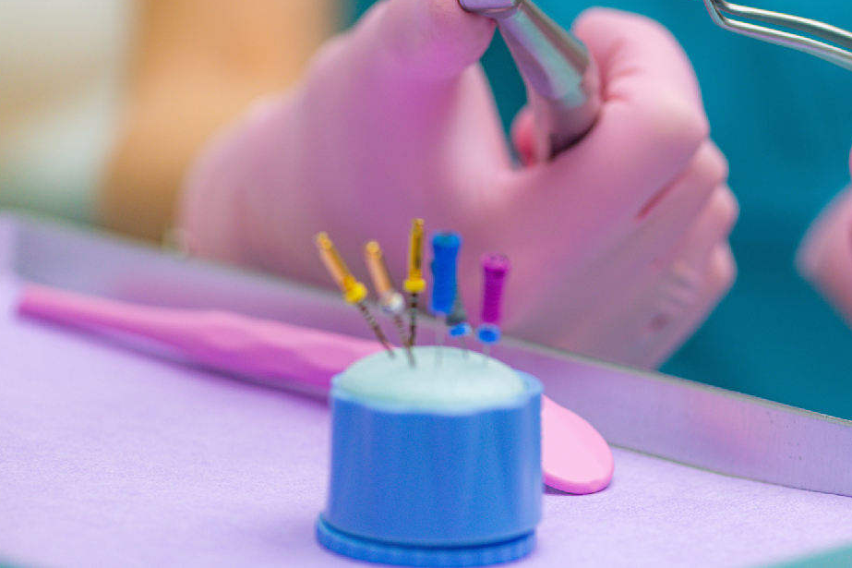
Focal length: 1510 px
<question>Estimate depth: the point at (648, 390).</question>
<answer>284mm</answer>
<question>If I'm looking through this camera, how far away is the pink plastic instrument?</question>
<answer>307mm</answer>
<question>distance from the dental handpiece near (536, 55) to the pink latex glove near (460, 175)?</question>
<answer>64mm</answer>
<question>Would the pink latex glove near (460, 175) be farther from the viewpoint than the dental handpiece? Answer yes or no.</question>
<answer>yes</answer>
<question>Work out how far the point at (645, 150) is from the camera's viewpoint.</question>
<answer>322mm</answer>
